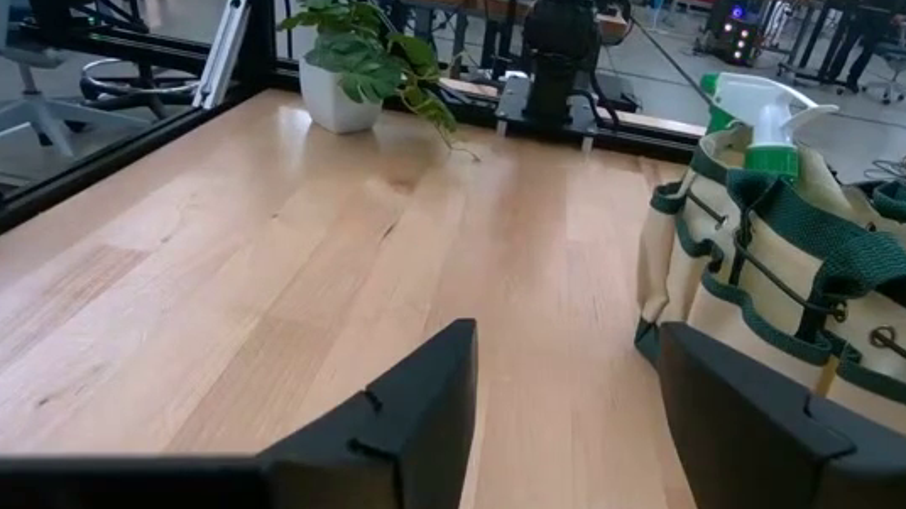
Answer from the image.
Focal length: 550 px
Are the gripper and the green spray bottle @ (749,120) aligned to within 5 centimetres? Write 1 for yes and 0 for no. 0
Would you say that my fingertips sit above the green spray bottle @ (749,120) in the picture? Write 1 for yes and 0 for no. 0.
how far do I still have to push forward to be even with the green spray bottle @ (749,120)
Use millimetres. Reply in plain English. The forward offset of the green spray bottle @ (749,120) from the gripper's fingertips along the gripper's pointing direction is 210 millimetres.
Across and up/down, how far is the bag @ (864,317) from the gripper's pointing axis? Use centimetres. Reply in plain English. In gripper coordinates, pointing the fingers straight at the bag @ (864,317) calls for a shift of 12.5 centimetres right and 4.4 centimetres down.
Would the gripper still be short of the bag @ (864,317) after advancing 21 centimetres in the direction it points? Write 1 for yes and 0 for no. 0
